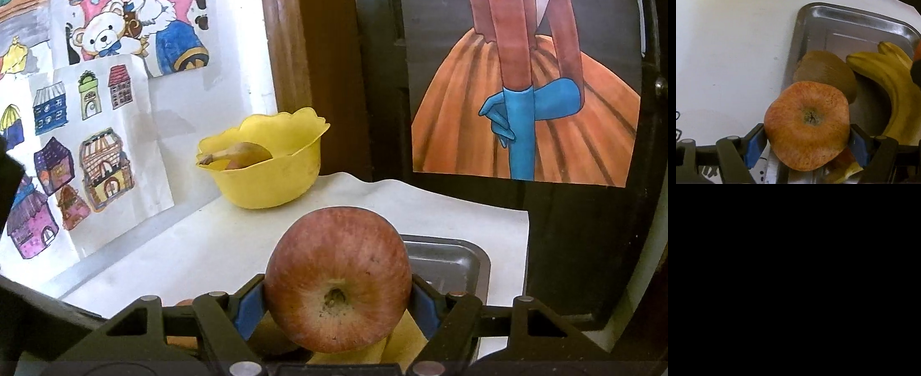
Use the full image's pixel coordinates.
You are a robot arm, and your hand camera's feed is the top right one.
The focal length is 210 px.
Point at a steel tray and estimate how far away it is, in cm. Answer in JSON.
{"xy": [845, 17], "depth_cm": 31.6}
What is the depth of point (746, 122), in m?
0.197
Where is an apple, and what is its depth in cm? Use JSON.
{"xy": [807, 126], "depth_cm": 12.5}
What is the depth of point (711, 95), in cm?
20.5
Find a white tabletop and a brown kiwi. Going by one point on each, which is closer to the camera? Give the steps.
White tabletop: pixel (707, 40), depth ≈ 24.4 cm
Brown kiwi: pixel (823, 68), depth ≈ 19.9 cm
Comparison: 19.9 < 24.4
Answer: brown kiwi
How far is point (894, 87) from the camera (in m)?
0.201
